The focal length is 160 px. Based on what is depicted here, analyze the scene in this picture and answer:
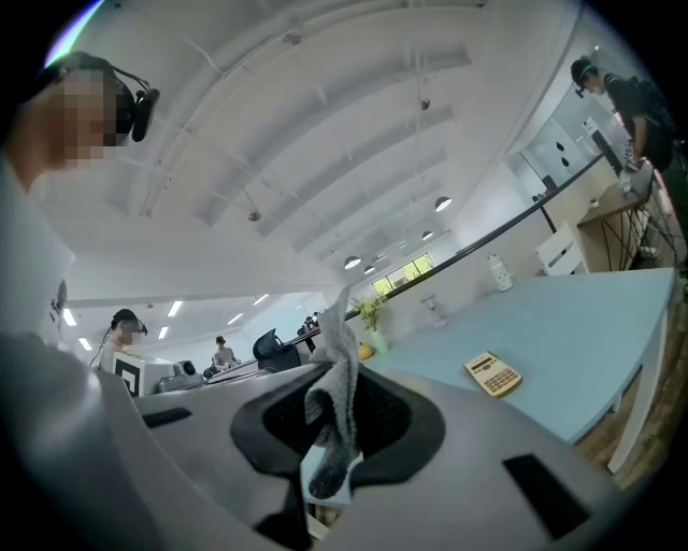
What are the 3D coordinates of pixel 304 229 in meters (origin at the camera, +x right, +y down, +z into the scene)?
(-1.063, -1.400, 4.246)

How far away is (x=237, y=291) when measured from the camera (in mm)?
2662

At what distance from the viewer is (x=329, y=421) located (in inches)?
2.99

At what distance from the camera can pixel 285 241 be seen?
4.273 metres

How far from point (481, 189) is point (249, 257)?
6.107 metres

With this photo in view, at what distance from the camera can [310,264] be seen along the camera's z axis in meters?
5.148

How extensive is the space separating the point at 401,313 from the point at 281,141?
2836 mm

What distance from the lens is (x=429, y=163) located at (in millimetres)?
3697

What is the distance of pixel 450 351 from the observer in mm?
458

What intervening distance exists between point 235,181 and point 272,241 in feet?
6.485

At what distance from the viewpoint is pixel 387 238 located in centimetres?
624.2

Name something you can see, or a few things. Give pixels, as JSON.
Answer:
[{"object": "calculator", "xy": [492, 375]}, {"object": "grey cloth", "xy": [337, 397]}]

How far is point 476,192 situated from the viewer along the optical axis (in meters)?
3.537

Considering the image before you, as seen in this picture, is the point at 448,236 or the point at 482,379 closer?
the point at 482,379

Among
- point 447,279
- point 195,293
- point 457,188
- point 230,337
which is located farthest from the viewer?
point 230,337

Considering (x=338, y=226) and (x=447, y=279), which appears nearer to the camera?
(x=447, y=279)

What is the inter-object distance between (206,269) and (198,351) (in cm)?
370.1

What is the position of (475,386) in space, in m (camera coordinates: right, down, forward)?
(0.283, 0.227, 0.254)
